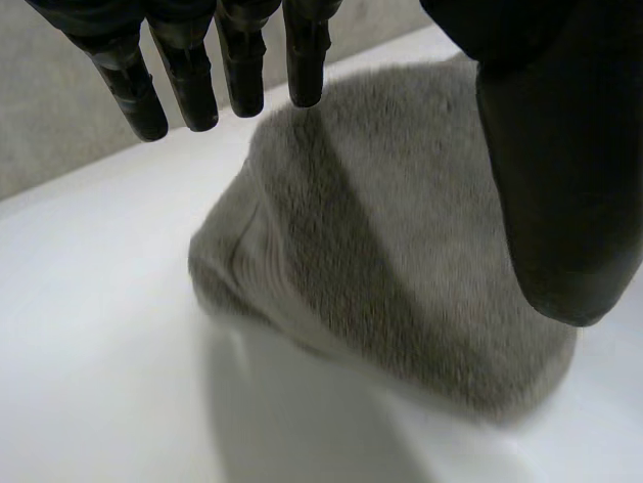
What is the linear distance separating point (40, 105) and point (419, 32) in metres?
0.69

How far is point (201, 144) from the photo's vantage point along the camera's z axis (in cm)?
58.0

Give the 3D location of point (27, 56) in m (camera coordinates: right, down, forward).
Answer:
(-0.446, -0.280, 0.606)

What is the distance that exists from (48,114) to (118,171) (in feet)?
0.63

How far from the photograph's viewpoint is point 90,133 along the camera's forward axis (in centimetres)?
68.1

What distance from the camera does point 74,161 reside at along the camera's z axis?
2.266ft

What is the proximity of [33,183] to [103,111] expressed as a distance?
0.17m

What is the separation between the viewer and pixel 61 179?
669 mm

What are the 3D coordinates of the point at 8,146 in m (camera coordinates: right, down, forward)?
(-0.508, -0.154, 0.648)

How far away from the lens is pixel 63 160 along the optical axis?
685 mm

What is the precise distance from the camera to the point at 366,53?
2.525 ft

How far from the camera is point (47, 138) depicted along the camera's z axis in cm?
66.3

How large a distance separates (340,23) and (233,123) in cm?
30.8

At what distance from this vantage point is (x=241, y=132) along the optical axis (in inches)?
22.66

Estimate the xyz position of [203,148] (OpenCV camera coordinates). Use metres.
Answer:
(-0.164, -0.129, 0.561)

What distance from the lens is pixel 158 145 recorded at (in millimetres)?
637
